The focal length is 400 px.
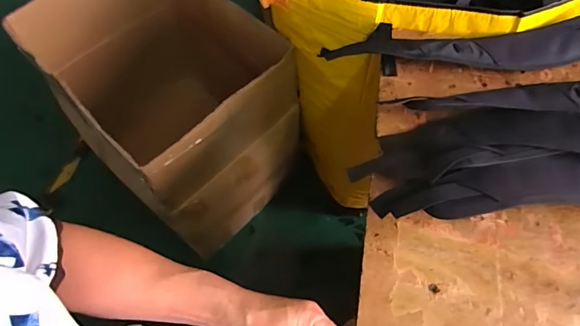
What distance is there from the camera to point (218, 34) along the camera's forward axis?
1170mm

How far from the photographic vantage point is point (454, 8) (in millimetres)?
609

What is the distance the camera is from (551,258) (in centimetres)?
46.3

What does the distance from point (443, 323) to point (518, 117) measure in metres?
0.275

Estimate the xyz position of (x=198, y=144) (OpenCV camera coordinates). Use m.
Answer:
(-0.169, -0.036, 0.744)

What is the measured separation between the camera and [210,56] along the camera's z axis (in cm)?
126.3

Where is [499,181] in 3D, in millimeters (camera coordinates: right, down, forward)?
(232, 21, 438)

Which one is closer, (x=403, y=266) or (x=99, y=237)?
(x=99, y=237)

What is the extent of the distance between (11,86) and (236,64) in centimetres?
100.0

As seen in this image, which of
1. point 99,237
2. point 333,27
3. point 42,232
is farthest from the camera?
point 333,27

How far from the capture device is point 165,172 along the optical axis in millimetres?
727

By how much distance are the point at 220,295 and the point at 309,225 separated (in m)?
0.844

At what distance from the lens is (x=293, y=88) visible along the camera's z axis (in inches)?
35.29

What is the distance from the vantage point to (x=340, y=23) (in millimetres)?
674

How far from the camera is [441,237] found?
479 mm

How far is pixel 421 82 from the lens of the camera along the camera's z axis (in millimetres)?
588

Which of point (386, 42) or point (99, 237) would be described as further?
point (386, 42)

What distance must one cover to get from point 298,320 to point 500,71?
473 millimetres

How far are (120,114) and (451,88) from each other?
1.191m

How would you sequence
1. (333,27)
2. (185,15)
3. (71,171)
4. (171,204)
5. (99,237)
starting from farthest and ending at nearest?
1. (71,171)
2. (185,15)
3. (171,204)
4. (333,27)
5. (99,237)

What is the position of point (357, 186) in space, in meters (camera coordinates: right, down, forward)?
(0.175, 0.059, 1.042)

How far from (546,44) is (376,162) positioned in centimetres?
36.7

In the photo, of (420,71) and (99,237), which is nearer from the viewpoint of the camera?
(99,237)
